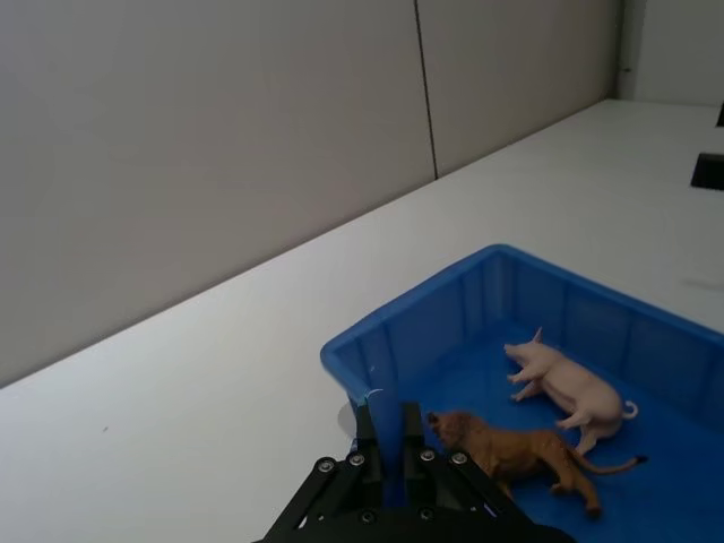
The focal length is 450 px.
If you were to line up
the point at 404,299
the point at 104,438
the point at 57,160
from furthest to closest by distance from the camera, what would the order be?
the point at 57,160 > the point at 104,438 > the point at 404,299

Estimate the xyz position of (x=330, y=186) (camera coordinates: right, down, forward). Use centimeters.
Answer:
(-4.2, -10.1, 57.2)

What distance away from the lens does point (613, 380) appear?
31.1cm

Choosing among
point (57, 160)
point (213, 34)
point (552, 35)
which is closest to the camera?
point (57, 160)

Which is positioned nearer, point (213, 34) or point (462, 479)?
point (462, 479)

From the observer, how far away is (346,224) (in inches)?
23.16

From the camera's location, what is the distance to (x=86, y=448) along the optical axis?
13.67 inches

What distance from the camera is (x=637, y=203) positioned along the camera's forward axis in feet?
1.681

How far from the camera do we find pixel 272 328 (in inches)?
17.16

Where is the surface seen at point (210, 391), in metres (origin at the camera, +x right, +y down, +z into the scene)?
(-0.130, 0.108, 0.378)

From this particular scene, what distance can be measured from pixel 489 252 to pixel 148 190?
336mm

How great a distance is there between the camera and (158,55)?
413 mm

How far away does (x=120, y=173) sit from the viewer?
0.427 m

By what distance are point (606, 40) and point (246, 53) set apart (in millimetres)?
647

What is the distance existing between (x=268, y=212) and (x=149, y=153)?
0.145 m

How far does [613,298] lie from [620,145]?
47.5 centimetres

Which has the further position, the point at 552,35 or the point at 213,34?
the point at 552,35

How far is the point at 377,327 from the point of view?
12.05 inches

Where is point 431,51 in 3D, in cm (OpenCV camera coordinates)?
(9.0, -28.3, 58.8)

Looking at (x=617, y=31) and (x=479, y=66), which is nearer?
(x=479, y=66)

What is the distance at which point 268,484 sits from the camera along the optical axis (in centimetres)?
30.0

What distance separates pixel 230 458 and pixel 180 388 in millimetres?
97

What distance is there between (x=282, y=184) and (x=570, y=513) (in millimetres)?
426
